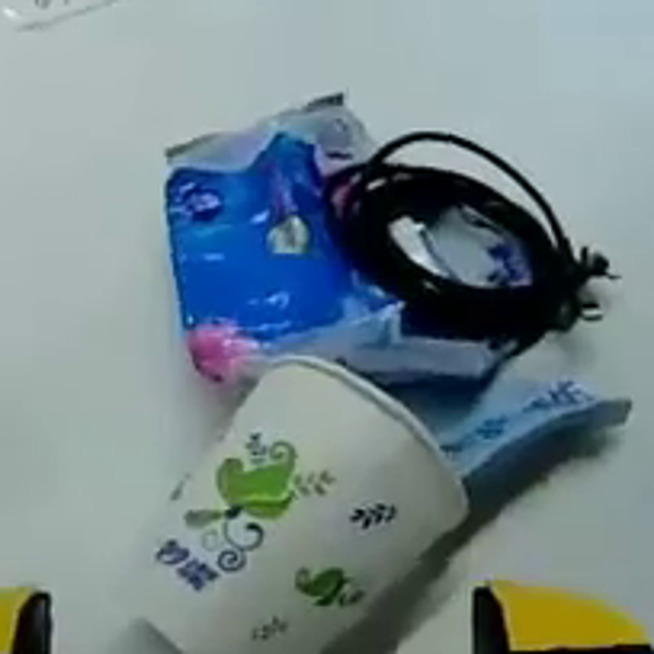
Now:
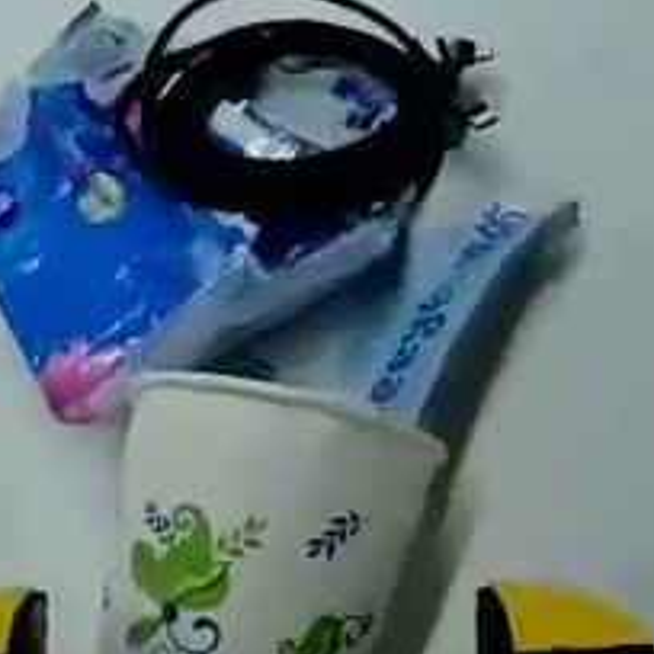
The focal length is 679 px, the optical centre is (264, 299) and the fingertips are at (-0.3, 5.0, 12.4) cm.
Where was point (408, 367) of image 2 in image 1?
[462, 451]
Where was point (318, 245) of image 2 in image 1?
[436, 342]
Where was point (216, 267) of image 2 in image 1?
[363, 315]
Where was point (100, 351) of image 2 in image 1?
[244, 337]
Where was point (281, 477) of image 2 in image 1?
[359, 455]
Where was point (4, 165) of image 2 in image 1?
[224, 176]
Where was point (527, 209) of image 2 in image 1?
[592, 393]
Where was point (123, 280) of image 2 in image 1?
[278, 302]
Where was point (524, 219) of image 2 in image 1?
[587, 398]
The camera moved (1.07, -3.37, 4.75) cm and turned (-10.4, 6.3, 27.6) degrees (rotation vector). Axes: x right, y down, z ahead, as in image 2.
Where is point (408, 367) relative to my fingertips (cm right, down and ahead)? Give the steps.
Same point in image 1: (462, 451)
Lens distortion: small
Without the rotation = (462, 451) rotated by (10.4, -6.3, -27.6) degrees = (401, 241)
Shift in y = 241 − 367 = -126 px
Pixels from centre = 241 − 299 = -58 px
Depth = (focal length × move down − pixels from centre × move ahead) ÷ shift = (679 × (-3.37) − (-58) × 4.75) ÷ (-126) = (-2288.23 − (-275.5)) ÷ (-126) = -2012.73 ÷ (-126) = 16.0 cm
Right of the camera = (x − centre x) × depth ÷ focal length = (408 − 264) × 16.0 ÷ 679 = 3.4 cm
Down from the camera = (y − centre y) × depth ÷ focal length = (367 − 299) × 16.0 ÷ 679 = 1.6 cm
Offset = (right, down, depth) − fingertips = (3.4, 1.6, 16.0) − (-0.3, 5.0, 12.4) = (3.7, -3.4, 3.6) cm
Between the fingers? no
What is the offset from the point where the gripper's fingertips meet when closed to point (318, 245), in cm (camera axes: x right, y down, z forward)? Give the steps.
Same point in image 1: (436, 342)
Lens distortion: small
Without the rotation = (436, 342) rotated by (10.4, -6.3, -27.6) degrees = (334, 157)
Shift in y = 157 − 245 = -88 px
Pixels from centre = 157 − 299 = -142 px
Depth = (focal length × move down − pixels from centre × move ahead) ÷ shift = (679 × (-3.37) − (-142) × 4.75) ÷ (-88) = (-2288.23 − (-674.5)) ÷ (-88) = -1613.73 ÷ (-88) = 18.3 cm
Right of the camera = (x − centre x) × depth ÷ focal length = (318 − 264) × 18.3 ÷ 679 = 1.5 cm
Down from the camera = (y − centre y) × depth ÷ focal length = (245 − 299) × 18.3 ÷ 679 = -1.5 cm
Offset = (right, down, depth) − fingertips = (1.5, -1.5, 18.3) − (-0.3, 5.0, 12.4) = (1.8, -6.5, 5.9) cm
Between the fingers? no
